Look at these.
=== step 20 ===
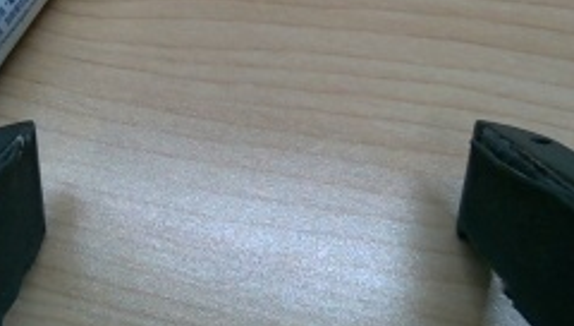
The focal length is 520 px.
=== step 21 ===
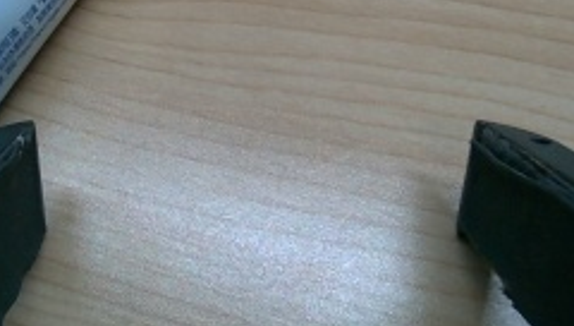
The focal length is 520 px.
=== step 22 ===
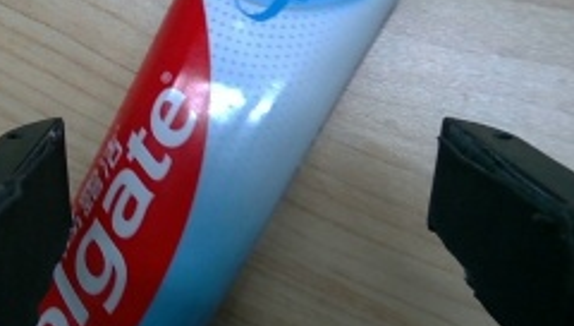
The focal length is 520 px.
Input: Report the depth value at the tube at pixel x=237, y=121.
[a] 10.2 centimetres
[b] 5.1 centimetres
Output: [a]
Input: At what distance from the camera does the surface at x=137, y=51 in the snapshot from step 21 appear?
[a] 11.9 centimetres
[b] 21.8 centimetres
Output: [a]
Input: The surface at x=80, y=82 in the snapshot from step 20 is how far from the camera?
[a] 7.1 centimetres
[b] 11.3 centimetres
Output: [b]
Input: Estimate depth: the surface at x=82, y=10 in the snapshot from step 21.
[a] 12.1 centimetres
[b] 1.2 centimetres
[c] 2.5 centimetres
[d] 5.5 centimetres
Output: [a]
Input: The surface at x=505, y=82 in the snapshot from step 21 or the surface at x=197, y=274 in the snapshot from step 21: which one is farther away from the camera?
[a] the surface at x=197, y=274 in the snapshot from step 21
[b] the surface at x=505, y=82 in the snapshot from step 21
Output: [b]
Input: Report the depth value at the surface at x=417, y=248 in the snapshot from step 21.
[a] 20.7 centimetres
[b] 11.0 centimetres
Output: [b]
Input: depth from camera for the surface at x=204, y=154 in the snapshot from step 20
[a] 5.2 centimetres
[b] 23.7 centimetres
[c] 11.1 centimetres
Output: [c]
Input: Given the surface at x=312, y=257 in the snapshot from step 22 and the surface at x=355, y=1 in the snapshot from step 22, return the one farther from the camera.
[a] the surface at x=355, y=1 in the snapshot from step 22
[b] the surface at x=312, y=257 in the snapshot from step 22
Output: [b]
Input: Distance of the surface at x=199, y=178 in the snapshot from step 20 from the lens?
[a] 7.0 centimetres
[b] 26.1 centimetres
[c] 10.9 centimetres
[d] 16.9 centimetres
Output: [c]
